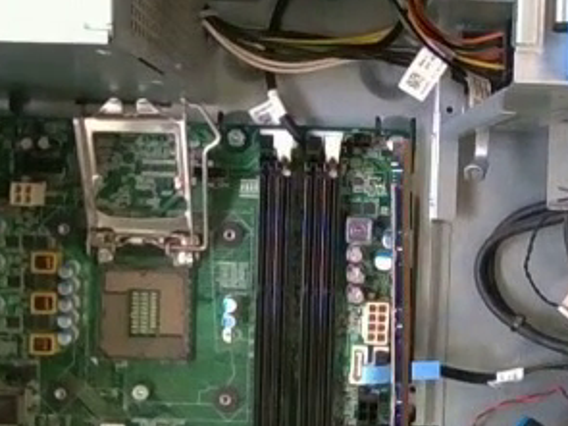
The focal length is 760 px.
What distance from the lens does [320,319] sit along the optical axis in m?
0.338

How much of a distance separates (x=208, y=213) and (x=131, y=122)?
0.053 metres

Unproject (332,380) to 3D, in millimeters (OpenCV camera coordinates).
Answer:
(22, 75, 339)

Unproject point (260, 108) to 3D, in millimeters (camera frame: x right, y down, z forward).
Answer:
(-10, -47, 348)

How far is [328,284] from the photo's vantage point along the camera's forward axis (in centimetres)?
33.7

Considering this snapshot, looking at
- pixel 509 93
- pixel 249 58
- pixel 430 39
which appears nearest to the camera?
pixel 509 93

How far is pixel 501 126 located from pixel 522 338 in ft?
0.334

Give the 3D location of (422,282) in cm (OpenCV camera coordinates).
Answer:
(6.5, 3.2, 35.0)

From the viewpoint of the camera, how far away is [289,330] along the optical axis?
0.342 m

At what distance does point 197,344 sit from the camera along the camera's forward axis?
1.146ft

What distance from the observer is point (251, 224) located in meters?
0.346

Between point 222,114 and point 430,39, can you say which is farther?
point 222,114

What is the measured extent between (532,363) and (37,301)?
227mm

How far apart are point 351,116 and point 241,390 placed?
0.135 metres

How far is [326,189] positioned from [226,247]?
0.053 metres

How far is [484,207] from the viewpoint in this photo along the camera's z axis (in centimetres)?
35.1

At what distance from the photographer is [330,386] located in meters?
0.339

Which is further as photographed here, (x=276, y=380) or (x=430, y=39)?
(x=276, y=380)

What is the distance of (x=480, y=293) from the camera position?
0.348 meters

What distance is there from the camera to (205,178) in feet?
1.086

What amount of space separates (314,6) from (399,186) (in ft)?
0.299

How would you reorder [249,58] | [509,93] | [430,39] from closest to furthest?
[509,93]
[430,39]
[249,58]
